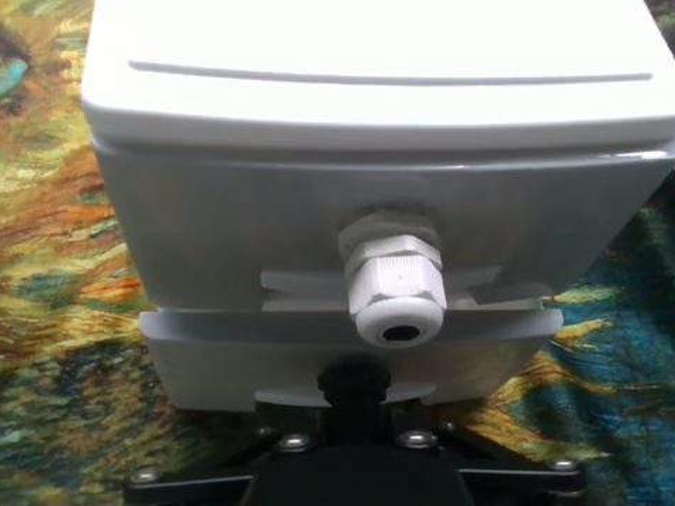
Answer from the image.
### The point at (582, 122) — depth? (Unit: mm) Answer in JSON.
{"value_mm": 169}

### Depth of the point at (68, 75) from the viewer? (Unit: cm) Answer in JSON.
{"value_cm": 42}

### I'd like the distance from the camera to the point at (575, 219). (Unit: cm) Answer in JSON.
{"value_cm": 20}

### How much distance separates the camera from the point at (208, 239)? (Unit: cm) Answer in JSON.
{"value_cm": 19}

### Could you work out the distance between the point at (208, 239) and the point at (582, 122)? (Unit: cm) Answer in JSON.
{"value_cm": 11}

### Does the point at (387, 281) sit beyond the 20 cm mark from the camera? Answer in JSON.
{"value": false}

